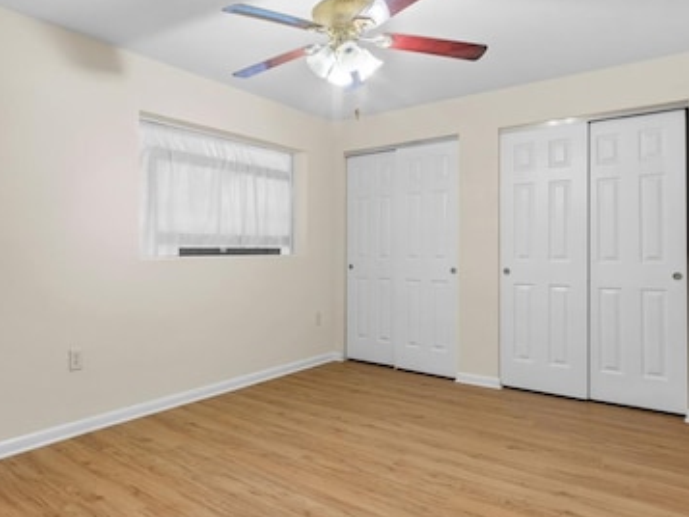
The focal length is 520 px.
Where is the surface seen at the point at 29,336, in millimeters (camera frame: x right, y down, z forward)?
(-1776, 440, 2705)

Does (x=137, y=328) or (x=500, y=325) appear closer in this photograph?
(x=137, y=328)

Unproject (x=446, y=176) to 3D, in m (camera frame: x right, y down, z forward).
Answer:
(0.86, -0.72, 4.65)

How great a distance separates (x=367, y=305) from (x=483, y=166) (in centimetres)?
168

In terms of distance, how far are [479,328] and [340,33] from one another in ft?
9.36

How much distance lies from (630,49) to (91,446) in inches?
161

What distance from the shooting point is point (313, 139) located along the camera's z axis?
4.94 meters

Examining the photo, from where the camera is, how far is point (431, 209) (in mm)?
4721

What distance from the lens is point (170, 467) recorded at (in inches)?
99.9

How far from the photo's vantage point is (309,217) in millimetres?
4920

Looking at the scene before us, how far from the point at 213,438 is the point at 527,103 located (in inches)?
132

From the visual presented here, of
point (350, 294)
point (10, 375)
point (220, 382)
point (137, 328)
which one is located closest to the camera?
point (10, 375)

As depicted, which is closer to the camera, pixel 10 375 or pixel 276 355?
pixel 10 375

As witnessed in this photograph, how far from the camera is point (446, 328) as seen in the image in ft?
15.2

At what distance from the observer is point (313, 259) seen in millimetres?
4960

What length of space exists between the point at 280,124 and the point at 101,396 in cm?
270

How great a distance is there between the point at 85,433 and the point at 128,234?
4.13 feet

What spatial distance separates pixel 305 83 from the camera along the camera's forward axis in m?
4.01

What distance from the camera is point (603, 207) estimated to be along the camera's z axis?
4.02 metres

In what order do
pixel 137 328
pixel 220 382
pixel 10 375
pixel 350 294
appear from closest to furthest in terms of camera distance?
pixel 10 375 < pixel 137 328 < pixel 220 382 < pixel 350 294

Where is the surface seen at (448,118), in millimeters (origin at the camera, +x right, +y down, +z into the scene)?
(853, -1193, 4543)

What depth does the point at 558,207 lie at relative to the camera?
4.16 m
